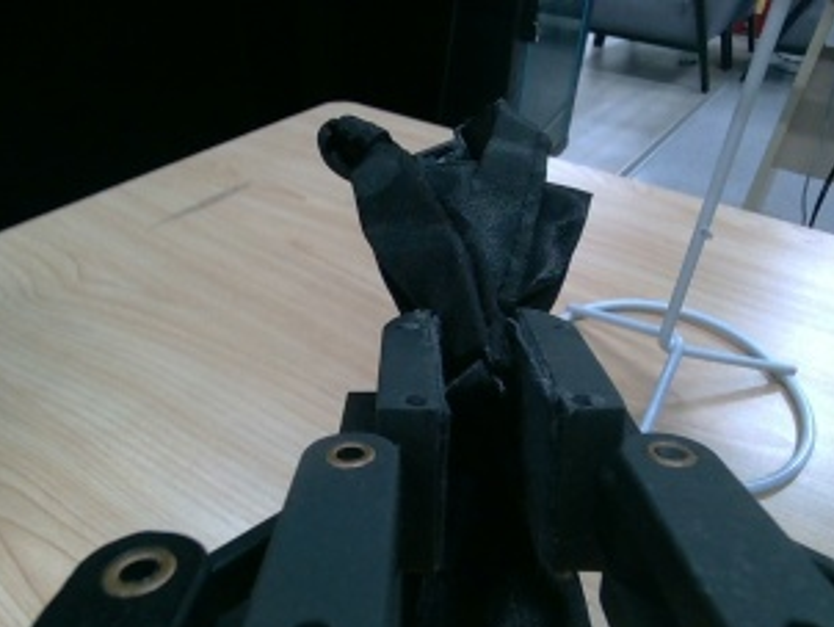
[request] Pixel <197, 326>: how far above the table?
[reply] Around 0.000 meters.
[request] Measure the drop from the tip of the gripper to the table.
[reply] Around 0.133 meters.
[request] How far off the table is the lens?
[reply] Around 0.208 meters.
